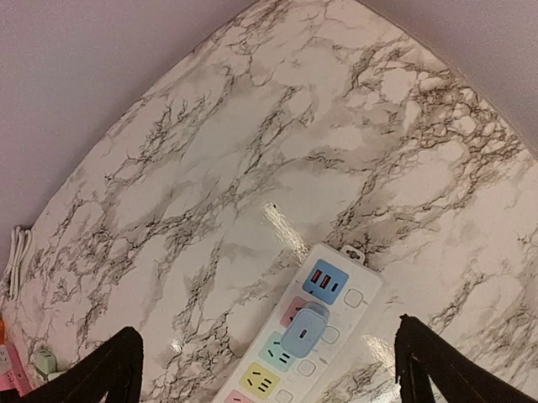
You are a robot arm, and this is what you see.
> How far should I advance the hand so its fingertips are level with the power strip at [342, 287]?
13.3 cm in the pointing direction.
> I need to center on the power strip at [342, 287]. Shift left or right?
Hmm, right.
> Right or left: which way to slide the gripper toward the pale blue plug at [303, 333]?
Right, that's it.
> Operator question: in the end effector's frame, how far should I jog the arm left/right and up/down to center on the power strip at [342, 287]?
To center the power strip at [342, 287] on the tool axis, the gripper moves 7.5 cm to the right and 9.8 cm down.
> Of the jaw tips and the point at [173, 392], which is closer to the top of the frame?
The jaw tips are closer to the top edge than the point at [173, 392].
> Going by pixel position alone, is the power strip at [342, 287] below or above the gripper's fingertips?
The power strip at [342, 287] appears above the gripper's fingertips in the image.
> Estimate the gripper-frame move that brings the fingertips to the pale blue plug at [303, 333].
You'd move 3.4 cm to the right, 10.7 cm down and 8.7 cm forward.
